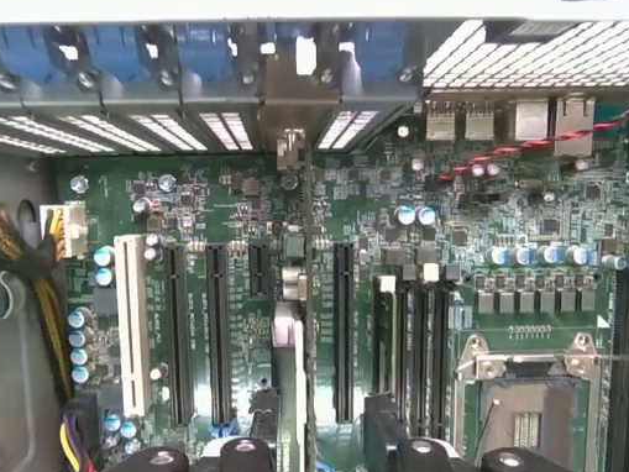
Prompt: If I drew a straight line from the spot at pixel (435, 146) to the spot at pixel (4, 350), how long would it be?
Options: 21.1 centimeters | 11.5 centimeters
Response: 21.1 centimeters

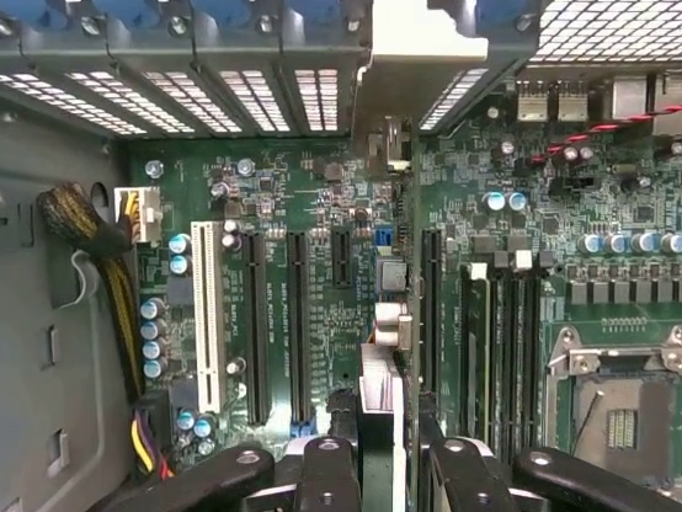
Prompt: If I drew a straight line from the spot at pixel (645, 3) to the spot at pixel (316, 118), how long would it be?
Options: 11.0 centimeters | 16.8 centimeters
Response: 11.0 centimeters

